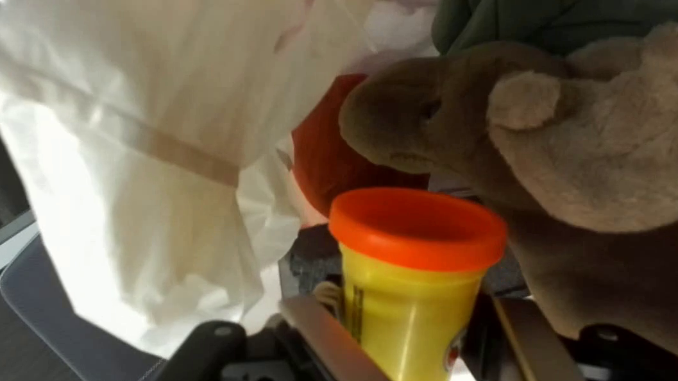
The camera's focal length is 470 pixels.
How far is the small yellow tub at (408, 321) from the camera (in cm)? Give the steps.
True span ≈ 3.9 cm
Edge pixels: (341, 259), (472, 314)
Span in the image = √((472 − 341)² + (314 − 259)²) = 142 px
Distance = focal length × true span / span in the image = 470 × 3.9 / 142 = 12.9 cm
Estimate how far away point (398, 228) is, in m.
0.125
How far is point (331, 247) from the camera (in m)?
0.195
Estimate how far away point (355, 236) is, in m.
0.122
